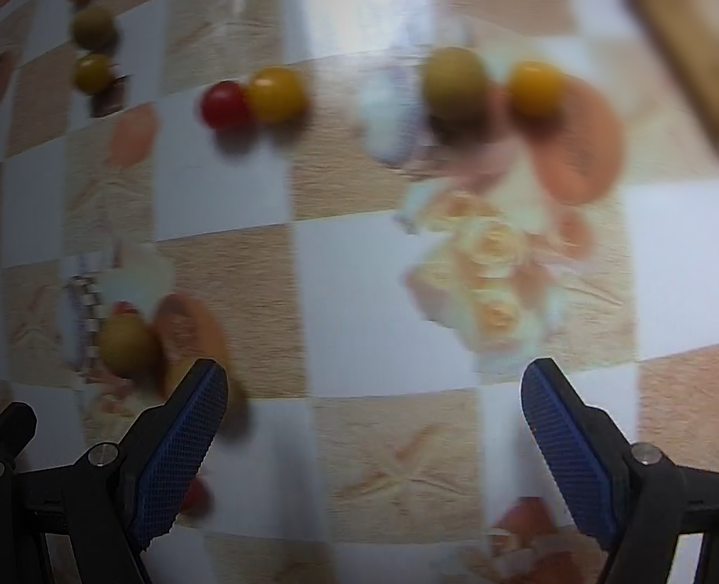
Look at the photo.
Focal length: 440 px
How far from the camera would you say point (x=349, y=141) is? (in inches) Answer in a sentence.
Relative to the camera, point (x=349, y=141) sits at a depth of 6.1 inches.
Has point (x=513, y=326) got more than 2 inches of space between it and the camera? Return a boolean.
True
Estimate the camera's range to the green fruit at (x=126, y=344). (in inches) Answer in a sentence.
The distance from the camera to the green fruit at (x=126, y=344) is 6.0 inches.
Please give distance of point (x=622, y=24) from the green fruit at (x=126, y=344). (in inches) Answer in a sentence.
The segment joining point (x=622, y=24) and the green fruit at (x=126, y=344) has a length of 9.6 inches.
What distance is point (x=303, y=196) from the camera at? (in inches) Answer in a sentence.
Along the camera's viewing axis, point (x=303, y=196) is 6.2 inches out.
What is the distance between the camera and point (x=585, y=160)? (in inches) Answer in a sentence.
Point (x=585, y=160) appears at a camera distance of 5.5 inches.
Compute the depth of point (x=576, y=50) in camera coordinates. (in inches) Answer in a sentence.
Point (x=576, y=50) sits 5.4 inches from the camera.
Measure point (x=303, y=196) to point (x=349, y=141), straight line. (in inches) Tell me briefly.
Straight-line distance, point (x=303, y=196) to point (x=349, y=141): 1.1 inches.
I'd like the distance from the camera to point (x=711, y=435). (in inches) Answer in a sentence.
Point (x=711, y=435) appears at a camera distance of 5.1 inches.
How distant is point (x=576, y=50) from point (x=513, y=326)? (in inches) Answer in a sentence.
The vector from point (x=513, y=326) to point (x=576, y=50) has a length of 4.5 inches.
